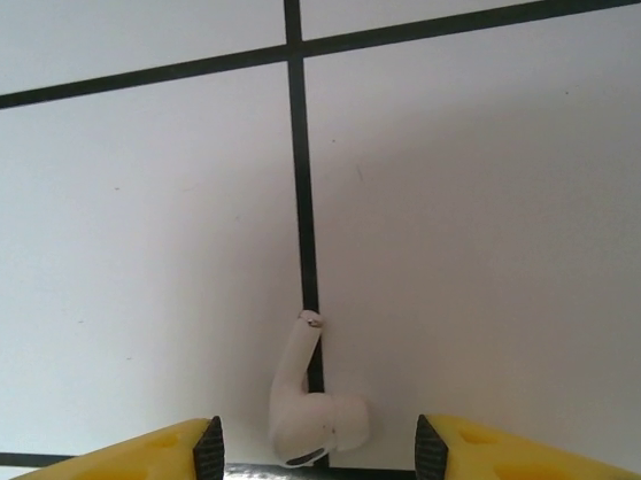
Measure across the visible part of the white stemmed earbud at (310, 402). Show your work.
True size ≈ 2.8 cm
Opposite edges: (288, 338), (329, 453)
Size in pixels = √((329 - 288)² + (453 - 338)²) = 122 px
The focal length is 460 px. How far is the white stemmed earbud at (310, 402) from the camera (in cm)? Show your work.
Distance = focal length · true size / size in pixels = 460 · 2.8 / 122 = 10.6 cm
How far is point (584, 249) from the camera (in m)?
0.093
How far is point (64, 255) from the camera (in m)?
0.121
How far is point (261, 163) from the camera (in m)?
0.108
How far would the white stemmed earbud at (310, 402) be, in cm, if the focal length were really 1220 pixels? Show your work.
Distance = focal length · true size / size in pixels = 1220 · 2.8 / 122 = 28.0 cm
